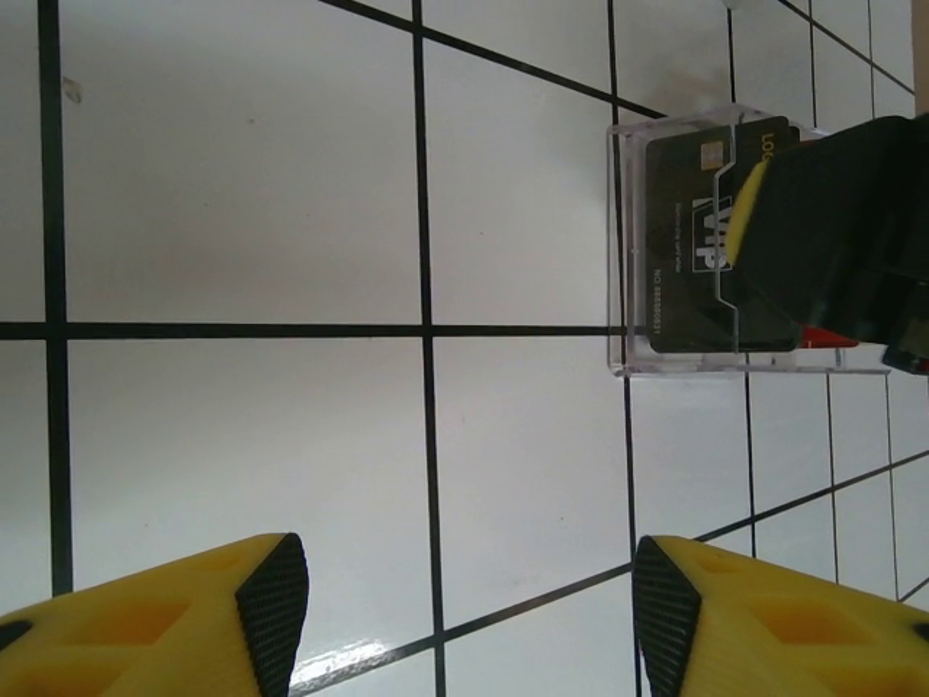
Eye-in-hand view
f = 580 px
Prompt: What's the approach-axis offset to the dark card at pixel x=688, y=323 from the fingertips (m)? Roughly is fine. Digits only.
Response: 0.14

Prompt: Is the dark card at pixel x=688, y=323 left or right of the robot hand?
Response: right

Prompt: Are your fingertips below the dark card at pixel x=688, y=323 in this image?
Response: yes

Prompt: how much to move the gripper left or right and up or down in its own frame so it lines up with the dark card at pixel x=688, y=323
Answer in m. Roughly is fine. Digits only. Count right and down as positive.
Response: 0.09, 0.02

